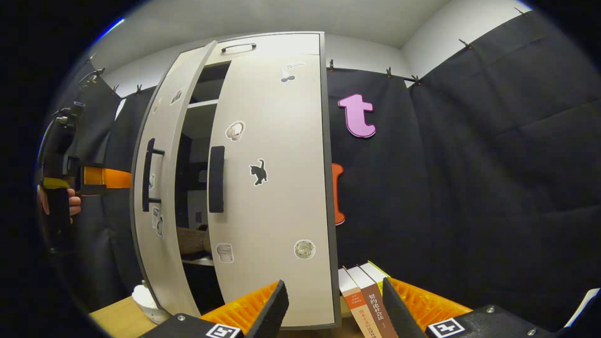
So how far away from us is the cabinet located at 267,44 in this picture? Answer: ~51.0 centimetres
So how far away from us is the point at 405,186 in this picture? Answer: ~83.2 centimetres
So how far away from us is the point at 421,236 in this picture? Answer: ~75.8 centimetres
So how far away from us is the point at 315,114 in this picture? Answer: ~43.4 centimetres
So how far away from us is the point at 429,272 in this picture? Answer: ~70.4 centimetres
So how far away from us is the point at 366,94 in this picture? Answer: ~98.0 centimetres
